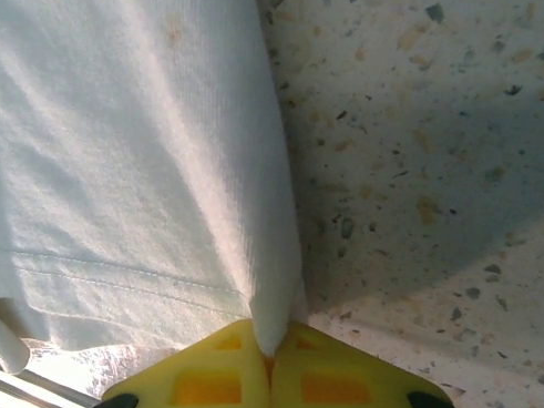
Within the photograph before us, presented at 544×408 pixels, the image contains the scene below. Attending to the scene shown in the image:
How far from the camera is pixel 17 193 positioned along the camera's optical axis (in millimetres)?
126

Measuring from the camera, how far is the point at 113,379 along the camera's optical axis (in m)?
0.164

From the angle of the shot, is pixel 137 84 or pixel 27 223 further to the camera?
pixel 27 223

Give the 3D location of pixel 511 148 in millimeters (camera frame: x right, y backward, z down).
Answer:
(39, -70, -9)

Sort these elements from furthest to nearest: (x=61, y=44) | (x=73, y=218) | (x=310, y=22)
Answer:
(x=73, y=218) > (x=61, y=44) > (x=310, y=22)

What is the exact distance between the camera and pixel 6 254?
143 mm

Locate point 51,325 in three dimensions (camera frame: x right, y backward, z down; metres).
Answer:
(-0.078, -0.153, 0.043)

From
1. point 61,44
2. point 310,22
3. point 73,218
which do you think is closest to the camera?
point 310,22

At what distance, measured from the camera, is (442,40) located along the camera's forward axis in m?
0.067

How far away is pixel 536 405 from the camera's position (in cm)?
9.2

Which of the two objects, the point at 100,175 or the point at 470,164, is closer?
the point at 470,164

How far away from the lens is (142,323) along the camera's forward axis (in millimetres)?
128

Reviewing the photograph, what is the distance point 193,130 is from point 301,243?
3.4 centimetres

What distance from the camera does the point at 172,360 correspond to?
74mm

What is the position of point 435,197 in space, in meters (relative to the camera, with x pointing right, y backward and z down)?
(0.030, -0.079, -0.001)

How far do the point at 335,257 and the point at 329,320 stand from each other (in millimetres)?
18

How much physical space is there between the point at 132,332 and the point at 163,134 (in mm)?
70

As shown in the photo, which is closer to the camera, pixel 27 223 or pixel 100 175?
pixel 100 175

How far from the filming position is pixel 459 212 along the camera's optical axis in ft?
0.259

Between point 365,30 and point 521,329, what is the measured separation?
0.064 m

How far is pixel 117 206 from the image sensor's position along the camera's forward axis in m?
0.111

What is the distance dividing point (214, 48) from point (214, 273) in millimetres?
55

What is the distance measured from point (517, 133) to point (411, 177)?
1.9cm
